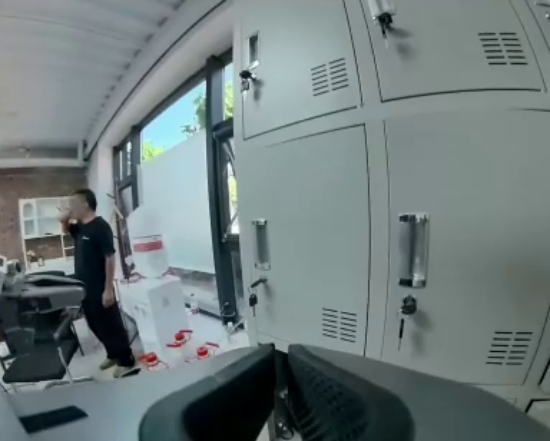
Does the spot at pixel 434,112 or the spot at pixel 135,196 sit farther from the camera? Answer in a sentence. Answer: The spot at pixel 135,196 is farther.
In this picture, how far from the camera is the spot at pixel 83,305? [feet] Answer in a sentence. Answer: The camera is 4.5 feet from the spot at pixel 83,305.
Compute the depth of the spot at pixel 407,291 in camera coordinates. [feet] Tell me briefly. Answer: Somewhere near 1.0 feet.
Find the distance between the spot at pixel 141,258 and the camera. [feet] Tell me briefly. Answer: Roughly 4.6 feet from the viewpoint.
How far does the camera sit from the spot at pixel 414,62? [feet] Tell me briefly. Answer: 0.9 feet, roughly.
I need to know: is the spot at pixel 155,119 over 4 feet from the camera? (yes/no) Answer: Yes.
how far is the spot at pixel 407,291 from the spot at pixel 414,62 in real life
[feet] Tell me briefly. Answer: ~1.2 feet
